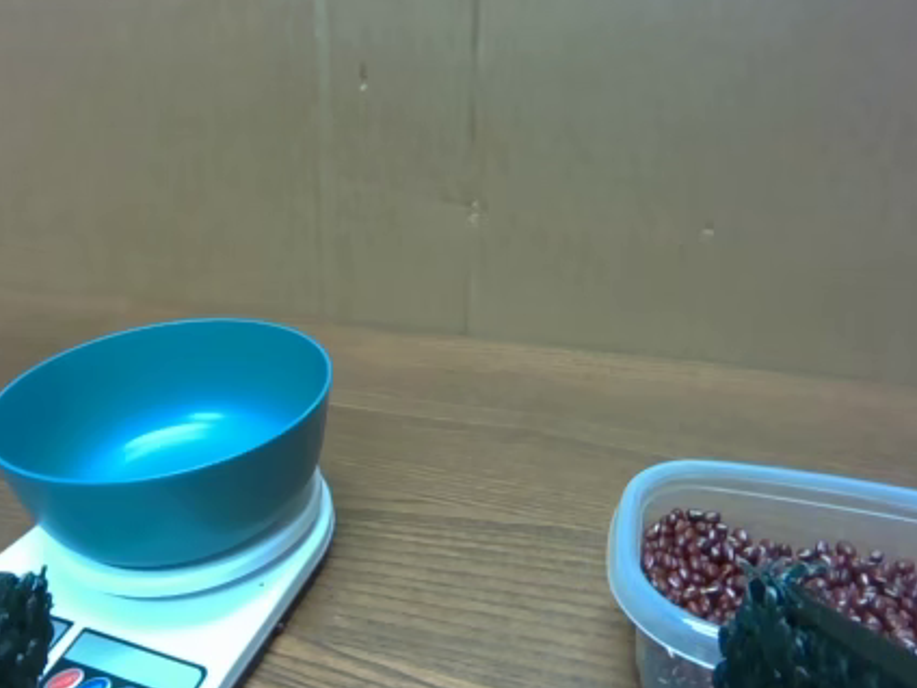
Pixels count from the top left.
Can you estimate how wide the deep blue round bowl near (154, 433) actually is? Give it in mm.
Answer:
136 millimetres.
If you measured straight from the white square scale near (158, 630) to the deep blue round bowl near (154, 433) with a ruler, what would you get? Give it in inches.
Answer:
5.4 inches.
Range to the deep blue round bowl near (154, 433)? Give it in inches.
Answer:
16.5 inches.
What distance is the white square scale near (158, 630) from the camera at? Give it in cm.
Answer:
31.1 centimetres.
